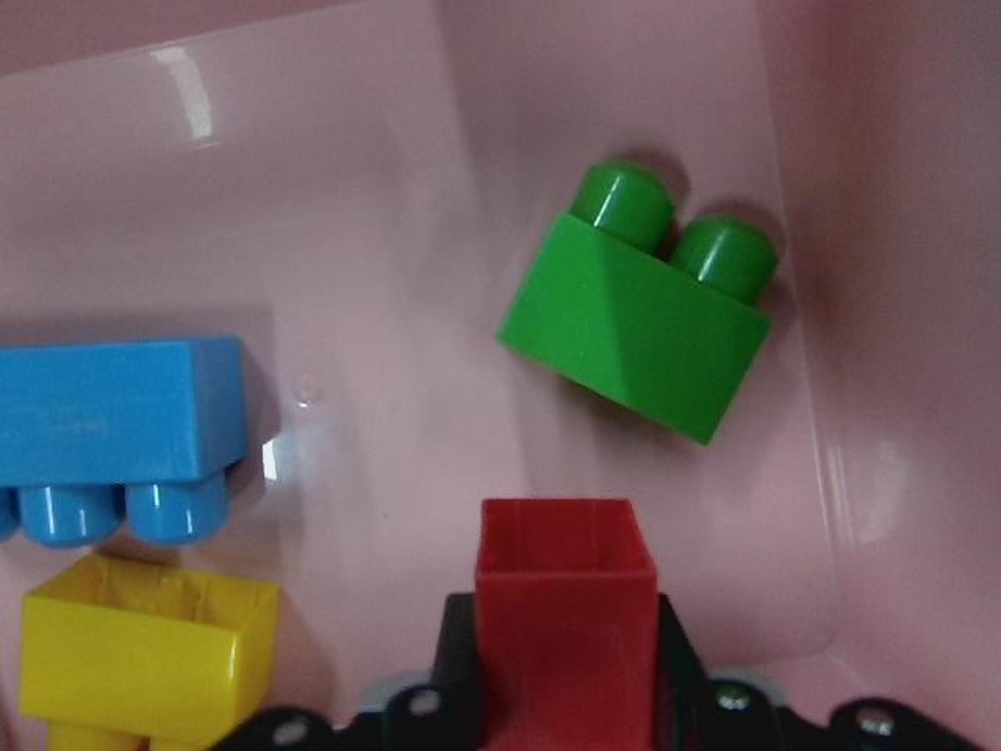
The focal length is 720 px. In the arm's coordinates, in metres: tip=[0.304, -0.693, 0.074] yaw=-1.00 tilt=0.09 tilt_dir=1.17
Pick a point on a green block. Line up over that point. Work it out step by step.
Green block: pixel (645, 329)
Spot straight below the gripper: (559, 642)
Offset right in the picture ≈ 0.024 m
Offset up in the picture ≈ 0.070 m
Picture right, in the arm's axes = (cos(yaw), sin(yaw)) = (cos(-1.00), sin(-1.00)) = (0.540, -0.841)
Picture up, in the arm's axes = (-sin(yaw), cos(yaw)) = (0.841, 0.540)
Move = offset right × picture right + offset up × picture up = 0.024 × (0.540, -0.841) + 0.070 × (0.841, 0.540) = (0.072, 0.018) m
New position = tip + move = (0.304, -0.693) + (0.072, 0.018) = (0.376, -0.675) m
Length of the move = √(0.072² + 0.018²) = 0.074 m
Lined up before the move (within 0.02 m)? 0.074 ≥ 0.02, so no
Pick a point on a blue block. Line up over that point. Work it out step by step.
Blue block: pixel (136, 421)
Spot straight below the gripper: (559, 642)
Offset right in the picture ≈ -0.110 m
Offset up in the picture ≈ 0.048 m
Picture right, in the arm's axes = (cos(yaw), sin(yaw)) = (cos(-1.00), sin(-1.00)) = (0.540, -0.841)
Picture up, in the arm's axes = (-sin(yaw), cos(yaw)) = (0.841, 0.540)
Move = offset right × picture right + offset up × picture up = -0.110 × (0.540, -0.841) + 0.048 × (0.841, 0.540) = (-0.019, 0.118) m
New position = tip + move = (0.304, -0.693) + (-0.019, 0.118) = (0.285, -0.575) m
Length of the move = √((-0.019)² + 0.118²) = 0.120 m
Lined up before the move (within 0.02 m)? 0.120 ≥ 0.02, so no
